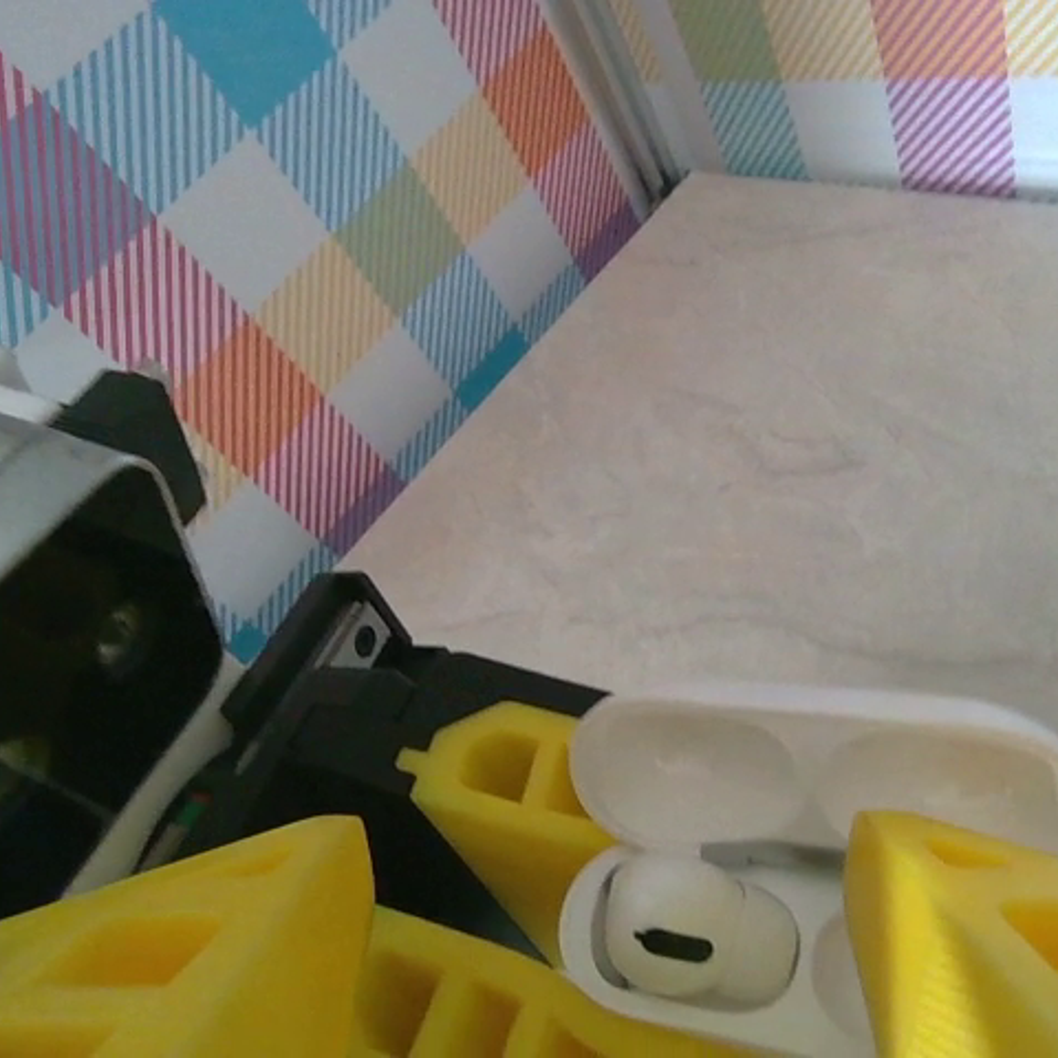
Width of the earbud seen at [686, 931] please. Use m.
~0.014 m
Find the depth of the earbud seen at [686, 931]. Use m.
~0.094 m
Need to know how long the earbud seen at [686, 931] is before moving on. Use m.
~0.022 m
